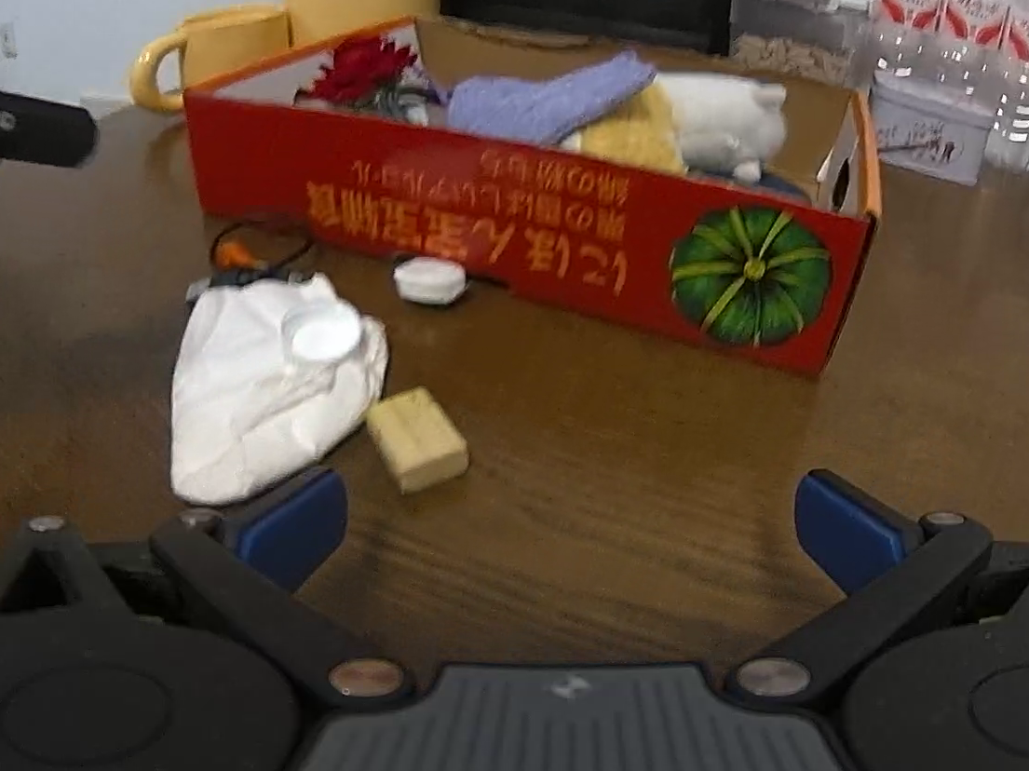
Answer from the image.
The breadth of the small yellow block at (419, 443) is about 0.023 metres.
The vector from the white bag at (258, 413) to the small yellow block at (419, 443) has a length of 0.055 metres.
The small yellow block at (419, 443) sits 0.200 metres from the camera.
